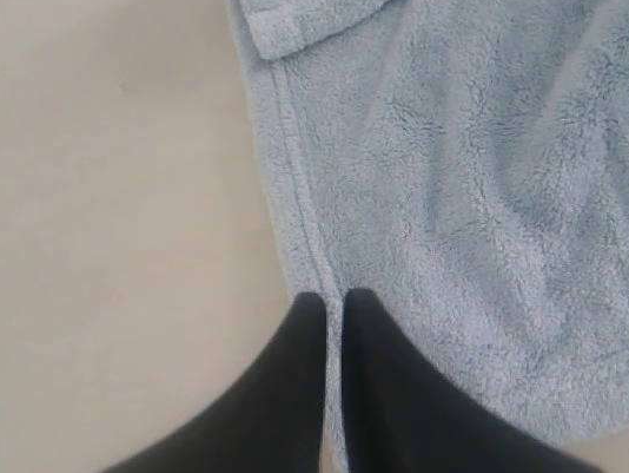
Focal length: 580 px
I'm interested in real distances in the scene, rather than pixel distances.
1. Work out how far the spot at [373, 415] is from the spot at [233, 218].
They're about 21.7 centimeters apart.
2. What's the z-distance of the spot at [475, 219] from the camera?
I'd estimate 23.4 centimeters.
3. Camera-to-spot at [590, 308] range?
22.0 centimeters.
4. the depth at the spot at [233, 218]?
It's 28.2 centimeters away.
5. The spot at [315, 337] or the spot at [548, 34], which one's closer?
I'd say the spot at [315, 337].
